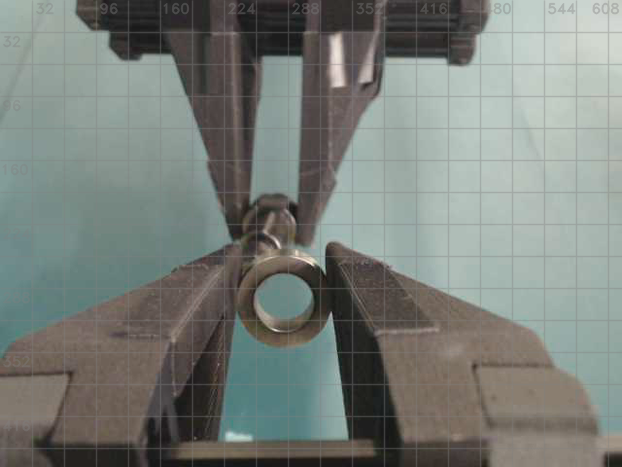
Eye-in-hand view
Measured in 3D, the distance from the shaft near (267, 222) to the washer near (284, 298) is 13.0 centimeters.
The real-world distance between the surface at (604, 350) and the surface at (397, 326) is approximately 25.1 centimeters.
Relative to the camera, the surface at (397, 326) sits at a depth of 8.8 centimeters.
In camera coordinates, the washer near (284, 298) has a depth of 29.8 centimeters.
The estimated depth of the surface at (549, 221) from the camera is 34.0 centimeters.
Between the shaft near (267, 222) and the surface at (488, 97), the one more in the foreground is the shaft near (267, 222).
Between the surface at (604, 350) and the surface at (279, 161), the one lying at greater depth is the surface at (279, 161).
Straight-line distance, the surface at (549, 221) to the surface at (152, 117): 23.2 centimeters.
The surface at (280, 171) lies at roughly 33.9 centimeters from the camera.
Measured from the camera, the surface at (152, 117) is 35.8 centimeters away.
